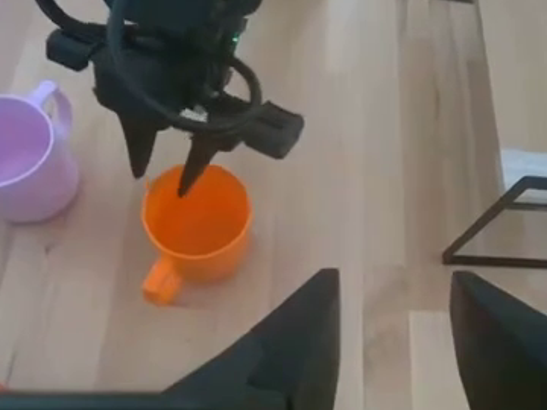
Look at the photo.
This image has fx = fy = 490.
### How far does point (406, 178) lie from the point of view of this shot? (Unit: centimetres)
53.8

### How far off is point (322, 333) from whoever took this picture? (Unit: centimetres)
7.5

### How far apart, point to point, are point (163, 293) and point (322, 333)? (Unit: centimetres)
37.8

### How far from the camera would you say point (490, 126) is? (Unit: centimetres)
40.6

### Quick one: depth of point (163, 293)? (Unit: centimetres)
43.5

